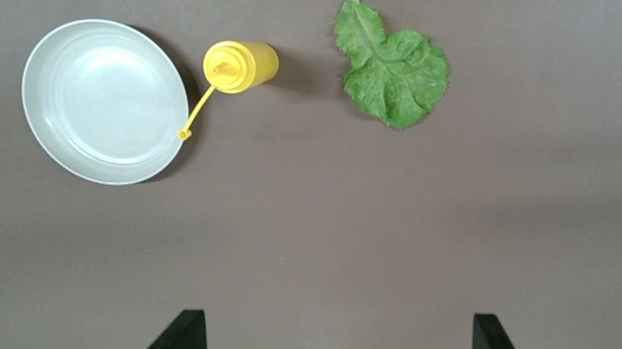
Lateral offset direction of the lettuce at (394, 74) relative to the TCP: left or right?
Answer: Right.
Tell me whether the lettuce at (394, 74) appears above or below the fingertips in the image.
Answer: Above.
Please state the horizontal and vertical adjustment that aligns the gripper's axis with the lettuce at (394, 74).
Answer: Right: 3.9 cm and up: 11.4 cm.
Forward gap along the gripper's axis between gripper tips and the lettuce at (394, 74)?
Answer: 39.2 cm.
